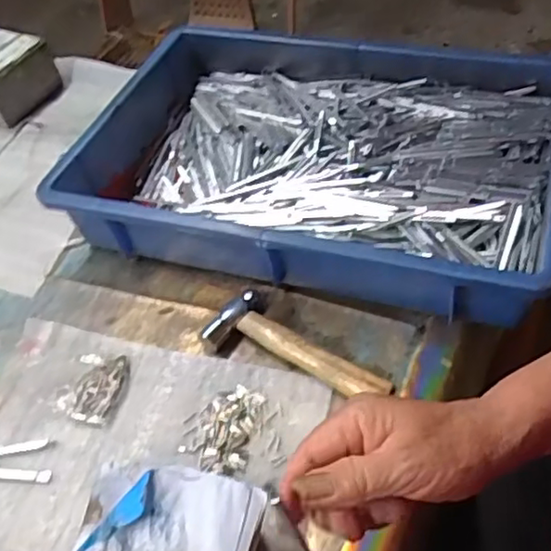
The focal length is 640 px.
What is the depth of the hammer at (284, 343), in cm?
49.8
